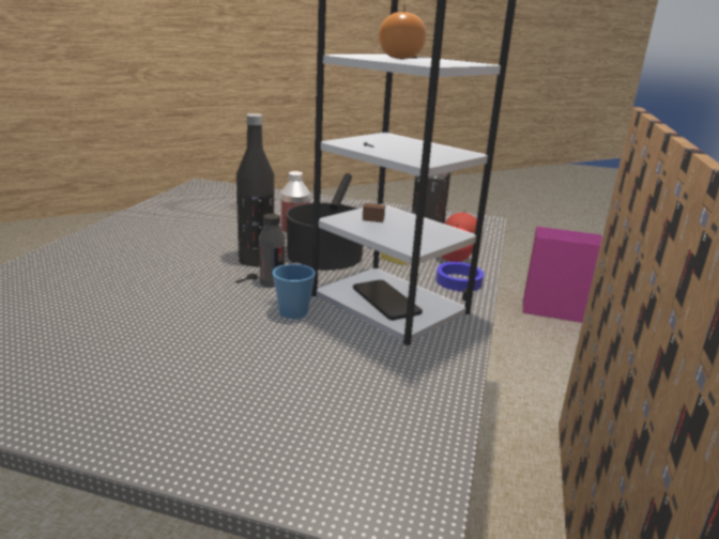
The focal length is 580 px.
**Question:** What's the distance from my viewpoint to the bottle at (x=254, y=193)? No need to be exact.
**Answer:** 44in

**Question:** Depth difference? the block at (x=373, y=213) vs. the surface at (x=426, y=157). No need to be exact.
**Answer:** 8in

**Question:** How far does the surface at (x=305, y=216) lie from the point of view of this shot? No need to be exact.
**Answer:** 51in

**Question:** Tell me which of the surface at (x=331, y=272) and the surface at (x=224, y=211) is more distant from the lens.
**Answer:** the surface at (x=224, y=211)

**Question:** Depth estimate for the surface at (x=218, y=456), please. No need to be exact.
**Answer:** 27in

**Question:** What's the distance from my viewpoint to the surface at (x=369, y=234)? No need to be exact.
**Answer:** 38in

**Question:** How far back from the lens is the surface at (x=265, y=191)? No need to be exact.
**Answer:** 45in

